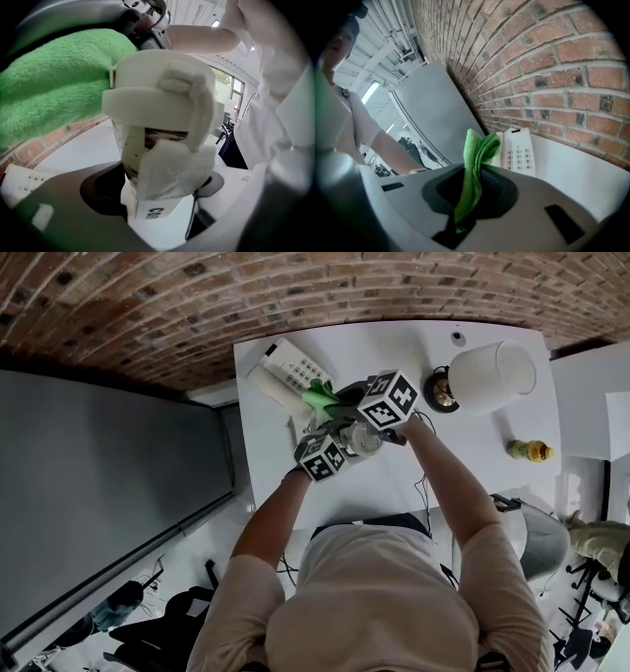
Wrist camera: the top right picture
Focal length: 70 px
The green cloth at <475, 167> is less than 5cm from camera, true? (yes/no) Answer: no
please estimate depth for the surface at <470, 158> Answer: about 10cm
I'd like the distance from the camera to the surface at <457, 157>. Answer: about 74cm
